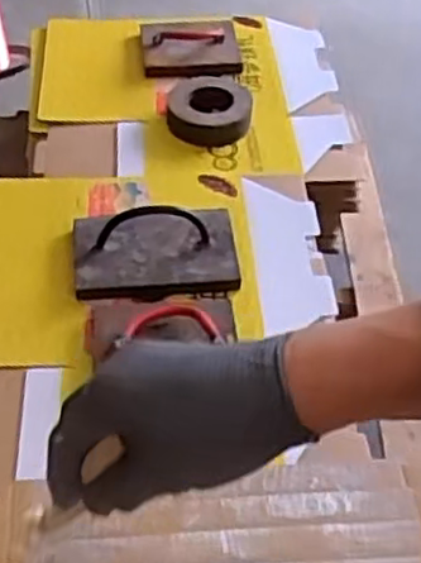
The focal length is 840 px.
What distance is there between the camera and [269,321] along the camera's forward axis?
4.022ft

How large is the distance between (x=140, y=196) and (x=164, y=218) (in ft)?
0.331

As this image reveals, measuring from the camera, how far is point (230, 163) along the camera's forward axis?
153.6 cm

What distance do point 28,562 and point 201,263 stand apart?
0.774 m

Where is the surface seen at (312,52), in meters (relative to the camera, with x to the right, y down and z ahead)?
(0.222, -0.501, 1.830)

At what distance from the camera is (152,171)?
141.5 cm

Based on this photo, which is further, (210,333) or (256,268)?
(256,268)

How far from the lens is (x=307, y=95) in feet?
5.512

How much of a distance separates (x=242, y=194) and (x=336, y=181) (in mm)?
230

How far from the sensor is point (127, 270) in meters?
1.229

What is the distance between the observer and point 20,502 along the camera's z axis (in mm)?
533

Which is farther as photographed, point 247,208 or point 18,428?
point 247,208

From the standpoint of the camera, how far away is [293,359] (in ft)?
1.167

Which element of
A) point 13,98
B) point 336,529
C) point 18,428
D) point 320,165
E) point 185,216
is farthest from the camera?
point 13,98

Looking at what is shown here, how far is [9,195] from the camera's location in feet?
4.395

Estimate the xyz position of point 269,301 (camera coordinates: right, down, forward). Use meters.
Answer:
(0.086, 0.029, 1.251)

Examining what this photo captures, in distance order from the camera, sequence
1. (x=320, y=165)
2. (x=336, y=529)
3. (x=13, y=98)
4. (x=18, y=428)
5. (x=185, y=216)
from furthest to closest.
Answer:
1. (x=13, y=98)
2. (x=320, y=165)
3. (x=185, y=216)
4. (x=18, y=428)
5. (x=336, y=529)

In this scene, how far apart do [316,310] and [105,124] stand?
0.625 meters

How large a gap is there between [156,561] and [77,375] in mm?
651

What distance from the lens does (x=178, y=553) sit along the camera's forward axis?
515 millimetres

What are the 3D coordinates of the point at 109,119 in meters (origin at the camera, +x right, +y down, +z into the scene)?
(-0.200, -0.319, 1.623)

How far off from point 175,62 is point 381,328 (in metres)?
1.447
